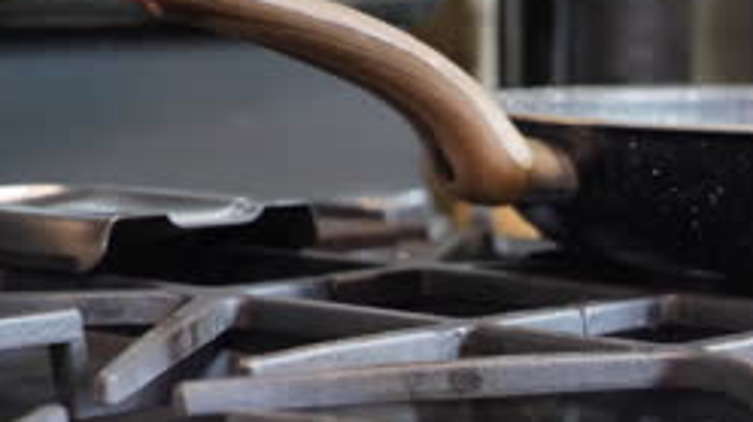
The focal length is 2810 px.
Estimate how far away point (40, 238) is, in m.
0.990
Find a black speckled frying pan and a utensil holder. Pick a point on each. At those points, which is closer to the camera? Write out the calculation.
Black speckled frying pan: pixel (739, 153), depth ~ 93.8 cm
Utensil holder: pixel (593, 13), depth ~ 141.2 cm
Depths: 93.8 < 141.2
Closer: black speckled frying pan
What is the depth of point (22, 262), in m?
0.997
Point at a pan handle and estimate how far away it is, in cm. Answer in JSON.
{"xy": [329, 50], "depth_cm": 90.4}
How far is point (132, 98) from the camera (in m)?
1.225
